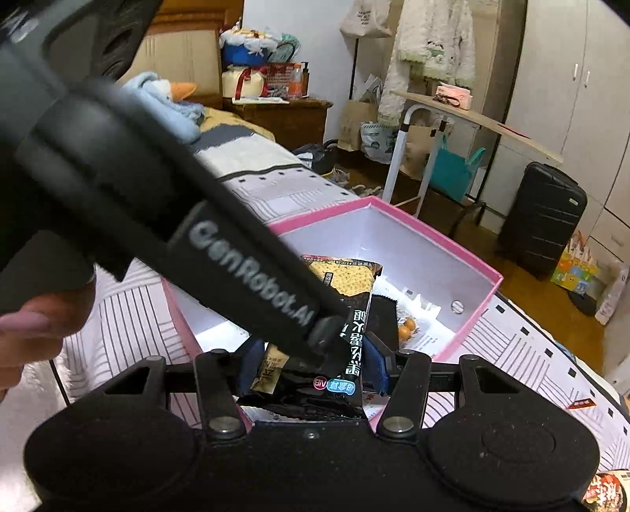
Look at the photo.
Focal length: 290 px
Q: Depth order question: does the point at (429, 418) come after the white-legged table at (453, 114) going away from the camera? (Y/N)
A: N
Q: What is the distance between the camera and the black suitcase at (543, 221)? Tell me briefly.
A: Somewhere near 40.5 in.
Q: Give the depth of the point at (416, 326) relative to the camera. Tell me briefly.
A: 13.3 in.
Q: Which is closer to where the photo was taken from, the point at (440, 209) or the point at (96, 430)? Answer in a sentence.
A: That's the point at (96, 430).
